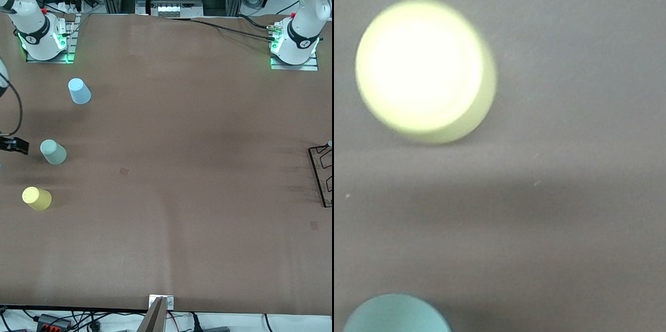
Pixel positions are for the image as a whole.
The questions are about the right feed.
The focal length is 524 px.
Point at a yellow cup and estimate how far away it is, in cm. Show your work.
Location: (423, 70)
Edge pixels: (378, 120), (472, 26)
Apparent span = √((472 − 378)² + (120 − 26)²) = 133 px
True span ≈ 5.9 cm
Depth = focal length × true span / apparent span = 524 × 5.9 / 133 = 23.2 cm
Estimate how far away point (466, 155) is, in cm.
32.1
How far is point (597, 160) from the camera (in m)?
0.319
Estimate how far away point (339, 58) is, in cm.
31.0
